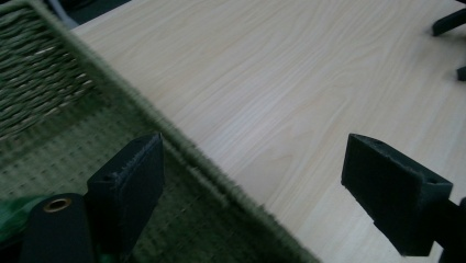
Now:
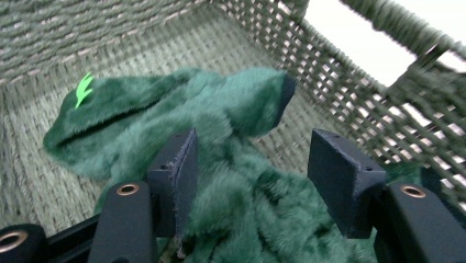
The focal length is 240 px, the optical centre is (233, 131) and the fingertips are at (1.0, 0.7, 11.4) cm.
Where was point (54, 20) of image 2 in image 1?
out of view
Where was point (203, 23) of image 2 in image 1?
[86, 115]
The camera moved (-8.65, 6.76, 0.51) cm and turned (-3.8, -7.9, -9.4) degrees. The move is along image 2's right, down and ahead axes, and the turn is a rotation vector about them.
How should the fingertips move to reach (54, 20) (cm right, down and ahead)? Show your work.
In image 1: out of view, so can't triangulate
Estimated depth ≈ 22.1 cm
Right of the camera ≈ -16.7 cm
Down from the camera ≈ -10.4 cm
Offset = (right, down, depth) - fingertips = (-16.7, -10.4, 22.1) - (1.0, 0.7, 11.4) = (-17.7, -11.1, 10.7) cm
Would the fingertips close on that exact spot? no
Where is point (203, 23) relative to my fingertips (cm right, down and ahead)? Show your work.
In image 1: (86, 115)
Lens distortion: small
Without the rotation = (86, 115) rotated by (3.8, 7.9, 9.4) degrees = (132, 81)
Shift in x = 132 - 203 = -71 px
Pixels from centre = 132 - 233 = -101 px
Depth = (focal length · move right - pixels from centre · move ahead) / shift = (240 · (-8.65) - (-101) · 0.51) / (-71) = (-2076 - (-51.51)) / (-71) = -2024.49 / (-71) = 28.5 cm
Right of the camera = (x - centre x) · depth / focal length = (203 - 233) · 28.5 / 240 = -3.6 cm
Down from the camera = (y - centre y) · depth / focal length = (23 - 131) · 28.5 / 240 = -12.8 cm
Offset = (right, down, depth) - fingertips = (-3.6, -12.8, 28.5) - (1.0, 0.7, 11.4) = (-4.6, -13.5, 17.1) cm
Would the fingertips close on that exact spot? no
